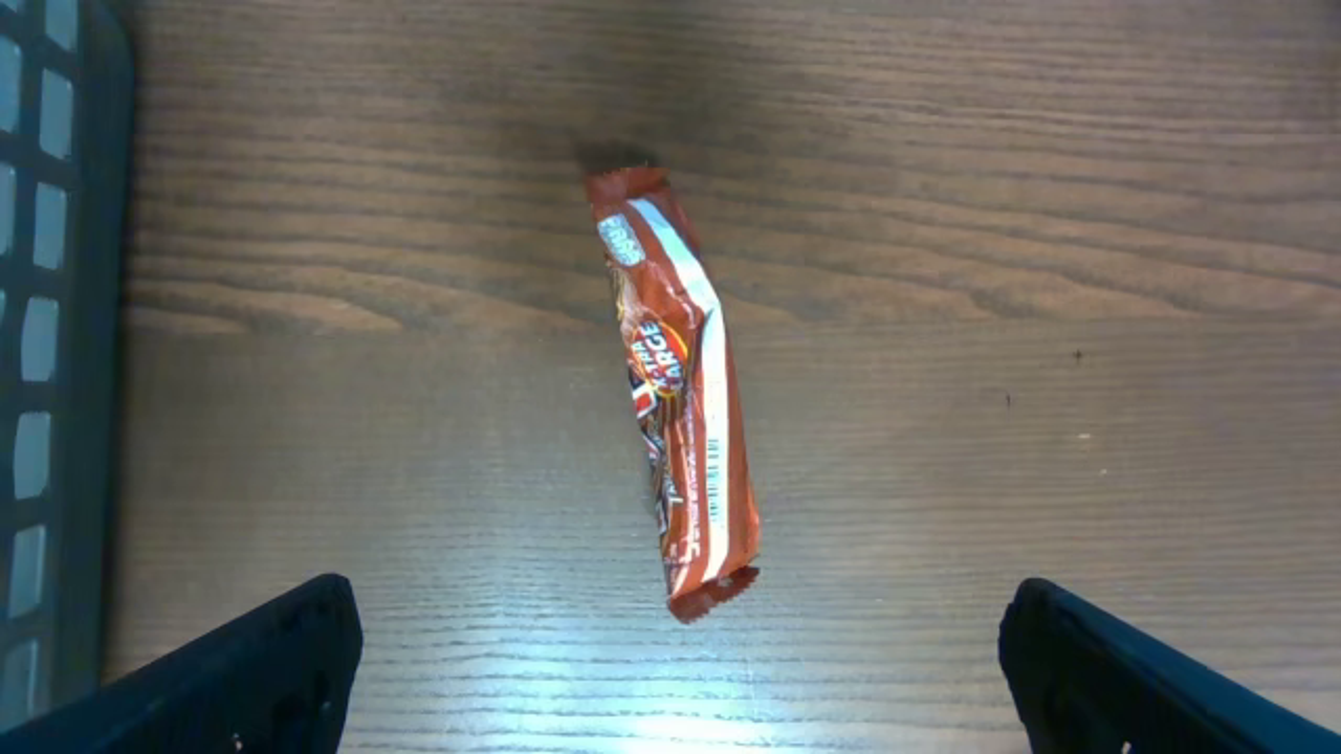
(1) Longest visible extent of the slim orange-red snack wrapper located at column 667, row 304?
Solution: 169 mm
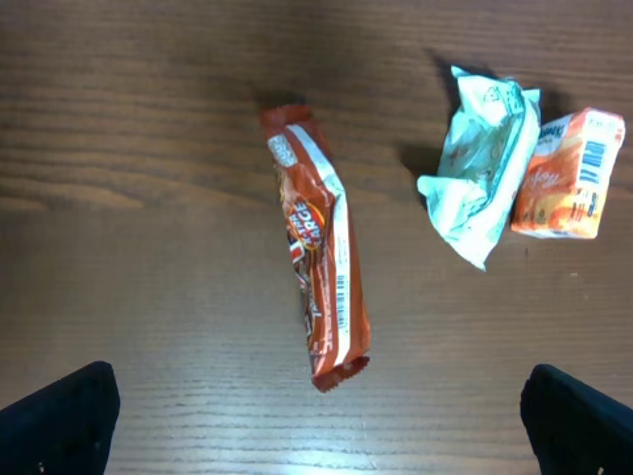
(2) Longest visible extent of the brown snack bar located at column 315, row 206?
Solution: 167 mm
